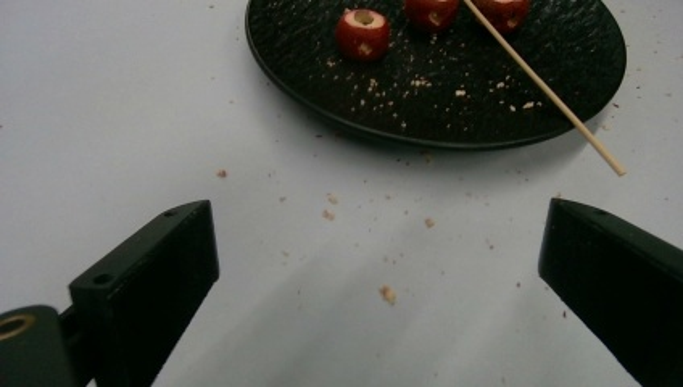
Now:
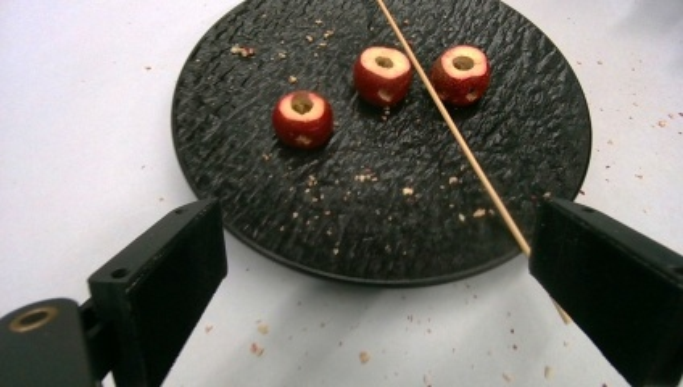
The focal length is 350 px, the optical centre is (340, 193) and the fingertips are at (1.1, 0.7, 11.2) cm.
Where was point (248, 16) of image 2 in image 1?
out of view
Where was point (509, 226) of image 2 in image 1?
[559, 107]
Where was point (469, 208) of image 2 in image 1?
[518, 103]
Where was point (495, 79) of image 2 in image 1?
[531, 15]
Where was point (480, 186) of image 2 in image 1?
[526, 88]
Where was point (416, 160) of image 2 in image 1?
[464, 72]
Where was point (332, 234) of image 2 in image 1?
[397, 116]
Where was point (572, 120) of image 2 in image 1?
[606, 38]
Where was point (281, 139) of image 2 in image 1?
[342, 52]
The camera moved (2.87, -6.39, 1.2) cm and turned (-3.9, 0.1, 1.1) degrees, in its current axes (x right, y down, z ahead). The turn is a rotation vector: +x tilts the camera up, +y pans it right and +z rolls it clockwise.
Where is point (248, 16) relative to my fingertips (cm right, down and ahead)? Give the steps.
Same point in image 1: out of view, so can't triangulate
Depth ~ 21.1 cm
Right of the camera = (x - centre x) * depth / focal length = (248 - 340) * 21.1 / 350 = -5.5 cm
Down from the camera = (y - centre y) * depth / focal length = (16 - 193) * 21.1 / 350 = -10.7 cm
From the fingertips = (right, down, depth) - fingertips = (-5.5, -10.7, 21.1) - (1.1, 0.7, 11.2) = (-6.6, -11.4, 9.9) cm
Between the fingers? no
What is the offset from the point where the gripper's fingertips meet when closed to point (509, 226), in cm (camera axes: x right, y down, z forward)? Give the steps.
Same point in image 1: (559, 107)
Lens distortion: small
With the camera's turn undone = (559, 107) rotated by (3.9, -0.1, -1.1) degrees = (561, 77)
Shift in y = 77 - 226 = -149 px
Pixels from centre = 77 - 193 = -116 px
Depth = (focal length * move down - pixels from centre * move ahead) / shift = (350 * (-6.39) - (-116) * 1.2) / (-149) = (-2236.5 - (-139.2)) / (-149) = -2097.3 / (-149) = 14.1 cm
Right of the camera = (x - centre x) * depth / focal length = (509 - 340) * 14.1 / 350 = 6.8 cm
Down from the camera = (y - centre y) * depth / focal length = (226 - 193) * 14.1 / 350 = 1.3 cm
From the fingertips = (right, down, depth) - fingertips = (6.8, 1.3, 14.1) - (1.1, 0.7, 11.2) = (5.7, 0.6, 2.9) cm
Between the fingers? no
